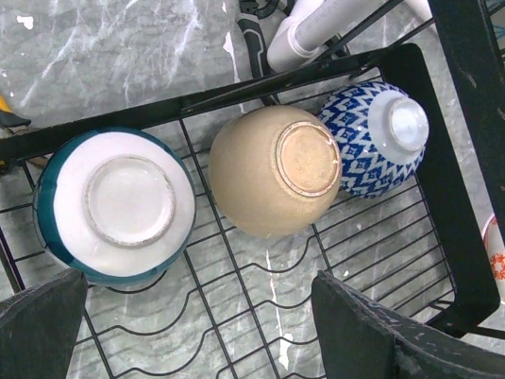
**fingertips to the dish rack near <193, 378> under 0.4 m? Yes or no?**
yes

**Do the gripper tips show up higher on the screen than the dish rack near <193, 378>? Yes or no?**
yes

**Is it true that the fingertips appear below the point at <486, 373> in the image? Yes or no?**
no

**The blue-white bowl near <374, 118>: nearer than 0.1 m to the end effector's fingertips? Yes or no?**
no

